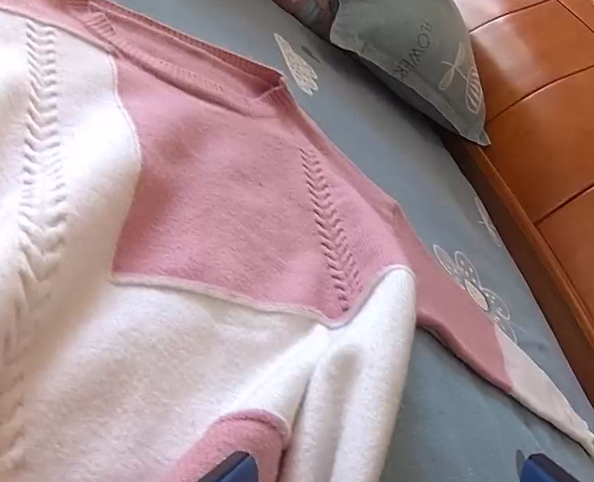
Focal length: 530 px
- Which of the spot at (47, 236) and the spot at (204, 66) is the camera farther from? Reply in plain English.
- The spot at (204, 66), I'd say.
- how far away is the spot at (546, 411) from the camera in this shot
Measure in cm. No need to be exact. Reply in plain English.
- Depth: 51cm.
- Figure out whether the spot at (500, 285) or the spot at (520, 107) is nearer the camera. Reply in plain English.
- Closer: the spot at (500, 285)
